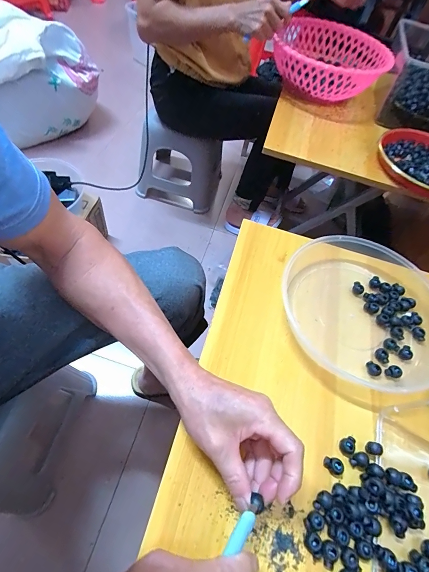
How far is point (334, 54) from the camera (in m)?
0.734
